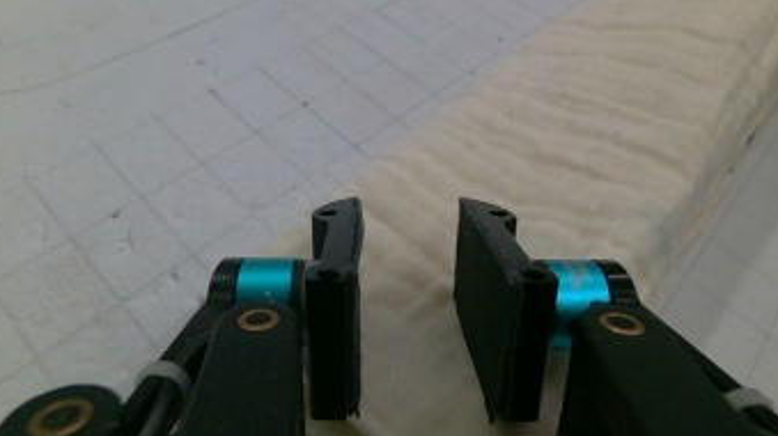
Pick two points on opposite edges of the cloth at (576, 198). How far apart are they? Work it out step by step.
True size ≈ 7.3 cm
Endpoints: (436, 115), (673, 256)
Size in the image = √((673 - 436)² + (256 - 115)²) = 276 px
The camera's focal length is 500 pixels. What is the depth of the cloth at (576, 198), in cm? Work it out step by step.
Distance = focal length × true size / size in the image = 500 × 7.3 / 276 = 13.2 cm
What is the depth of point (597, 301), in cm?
7.6
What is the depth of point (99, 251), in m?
0.12
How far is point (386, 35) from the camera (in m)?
0.19
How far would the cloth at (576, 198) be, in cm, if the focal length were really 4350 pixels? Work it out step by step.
Distance = focal length × true size / size in the image = 4350 × 7.3 / 276 = 115.1 cm
